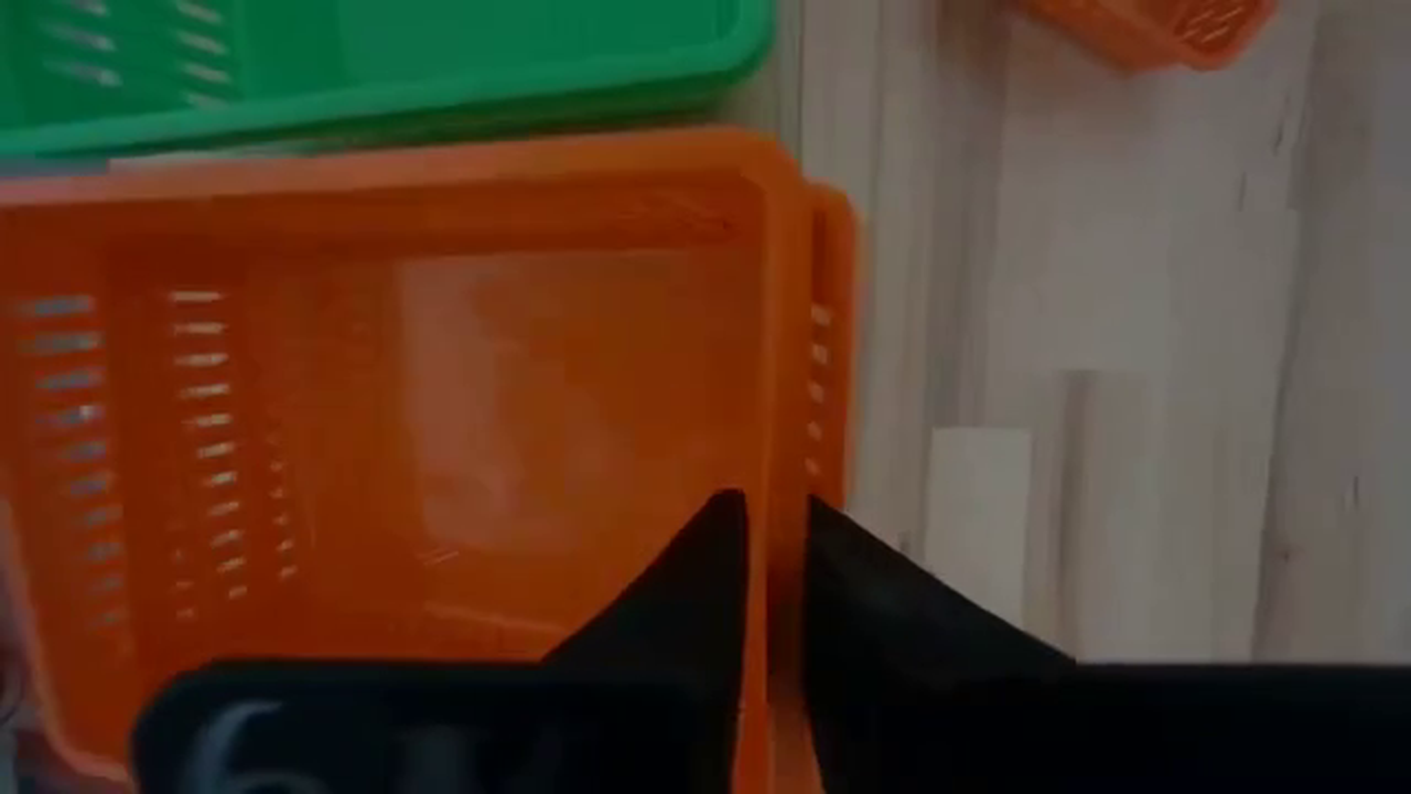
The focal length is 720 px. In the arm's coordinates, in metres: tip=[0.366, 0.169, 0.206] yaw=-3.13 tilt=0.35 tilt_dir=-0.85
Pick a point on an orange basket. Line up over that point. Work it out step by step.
Orange basket: pixel (1149, 34)
Going straight down, the gripper lands at: (848, 408)
Gap right in the picture ≈ 0.100 m
Gap up in the picture ≈ 0.130 m
Picture right, in the arm's axes = (cos(yaw), sin(yaw)) = (cos(-3.13), sin(-3.13)) = (-1.000, -0.012)
Picture up, in the arm's axes = (-sin(yaw), cos(yaw)) = (0.012, -1.000)
Move = gap right × picture right + gap up × picture up = 0.100 × (-1.000, -0.012) + 0.130 × (0.012, -1.000) = (-0.098, -0.131) m
Goal = tip + move = (0.366, 0.169) + (-0.098, -0.131) = (0.268, 0.038) m
Distance to move = √((-0.098)² + (-0.131)²) = 0.164 m
Lined up already (within 0.02 m)? 0.164 ≥ 0.02, so no
